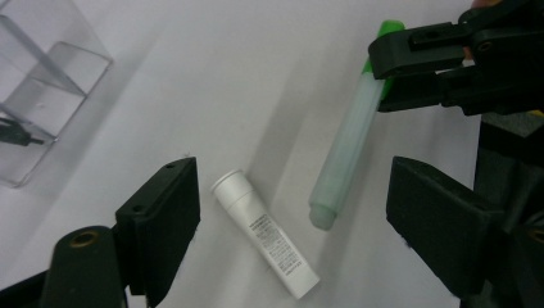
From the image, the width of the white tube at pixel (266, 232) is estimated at 2 cm.
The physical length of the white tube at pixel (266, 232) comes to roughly 9 cm.
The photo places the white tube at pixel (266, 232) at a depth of 18 cm.
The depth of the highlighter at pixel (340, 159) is 13 cm.
